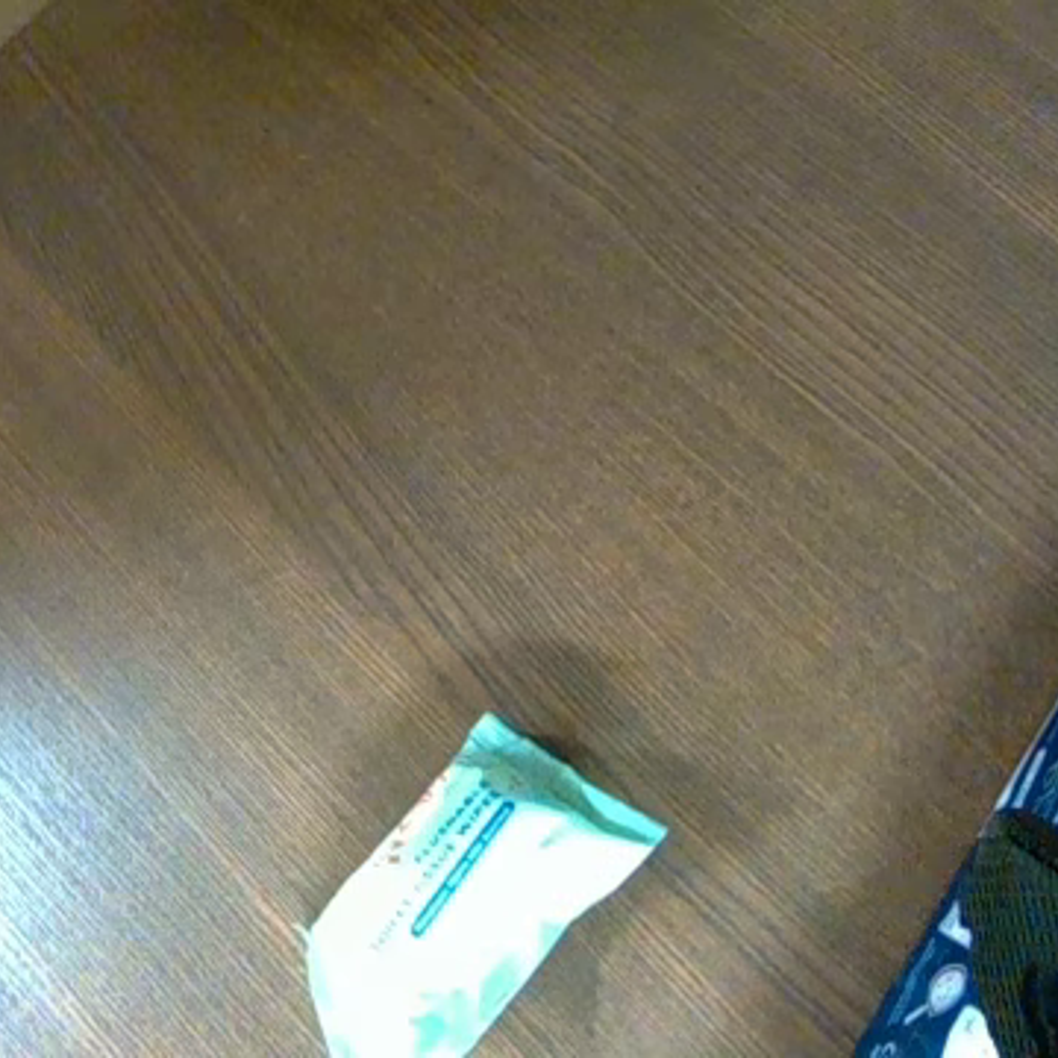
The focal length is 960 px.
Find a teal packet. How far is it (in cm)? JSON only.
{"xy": [512, 847], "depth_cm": 28.8}
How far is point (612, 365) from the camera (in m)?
0.364
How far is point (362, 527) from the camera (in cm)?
36.3
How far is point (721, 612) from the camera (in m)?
0.341
